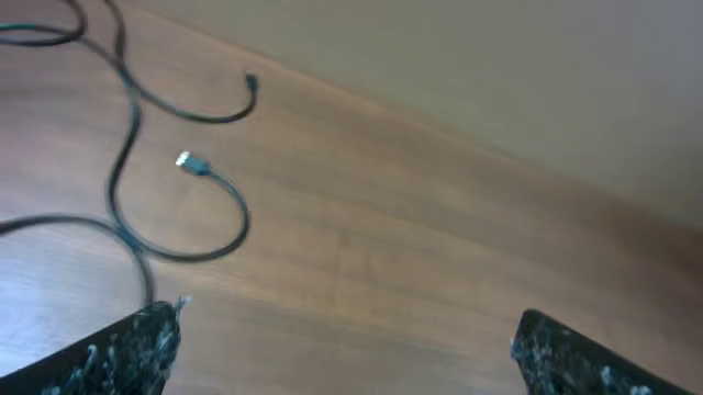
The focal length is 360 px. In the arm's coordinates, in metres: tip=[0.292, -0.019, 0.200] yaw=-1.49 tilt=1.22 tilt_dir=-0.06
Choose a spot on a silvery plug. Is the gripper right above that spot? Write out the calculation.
Silvery plug: at (194, 165)
Going straight down, the gripper lands: below the image
Error right in the image ≈ -0.097 m
Error up in the image ≈ 0.229 m
Image right, in the arm's axes = (cos(yaw), sin(yaw)) = (cos(-1.49), sin(-1.49)) = (0.081, -0.997)
Image up, in the arm's axes = (-sin(yaw), cos(yaw)) = (0.997, 0.081)
Move = error right × image right + error up × image up = -0.097 × (0.081, -0.997) + 0.229 × (0.997, 0.081) = (0.220, 0.115) m
New position = tip + move = (0.292, -0.019) + (0.220, 0.115) = (0.512, 0.096) m
Length of the move = √(0.220² + 0.115²) = 0.248 m
Lined up (within 0.02 m)? 0.248 ≥ 0.02, so no
